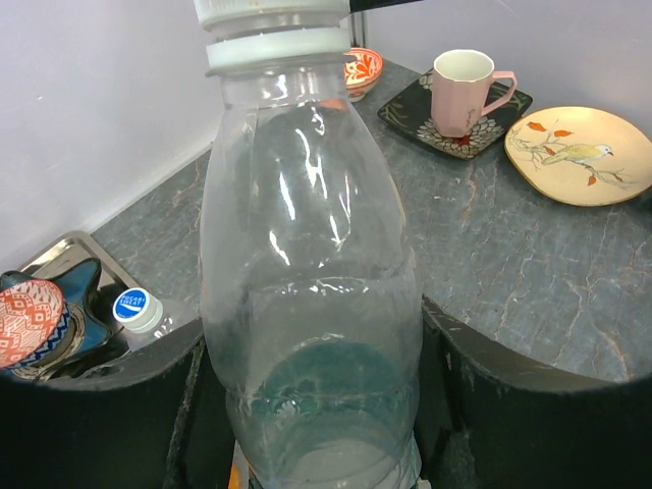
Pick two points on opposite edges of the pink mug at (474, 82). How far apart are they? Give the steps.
Physical size ≈ 10.2 cm
Edge pixels: (474, 51), (474, 123)
Apparent size = 123 − 51 = 72 px
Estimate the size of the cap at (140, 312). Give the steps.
Physical size ≈ 3.5 cm
Edge pixels: (119, 297), (156, 324)
Apparent size = √((156 − 119)² + (324 − 297)²) = 46 px
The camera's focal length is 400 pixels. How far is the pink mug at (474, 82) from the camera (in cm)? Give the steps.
Distance from the camera = focal length × physical size ÷ apparent size = 400 × 10.2 ÷ 72 = 56.7 cm
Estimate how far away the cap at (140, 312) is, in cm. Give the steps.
Distance from the camera = focal length × physical size ÷ apparent size = 400 × 3.5 ÷ 46 = 30.4 cm
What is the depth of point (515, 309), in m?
0.482
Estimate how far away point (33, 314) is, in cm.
53.0
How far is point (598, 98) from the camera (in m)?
0.616
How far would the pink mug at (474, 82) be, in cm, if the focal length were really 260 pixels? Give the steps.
Distance from the camera = focal length × physical size ÷ apparent size = 260 × 10.2 ÷ 72 = 36.8 cm
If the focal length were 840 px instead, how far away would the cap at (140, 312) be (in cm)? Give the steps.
Distance from the camera = focal length × physical size ÷ apparent size = 840 × 3.5 ÷ 46 = 63.9 cm
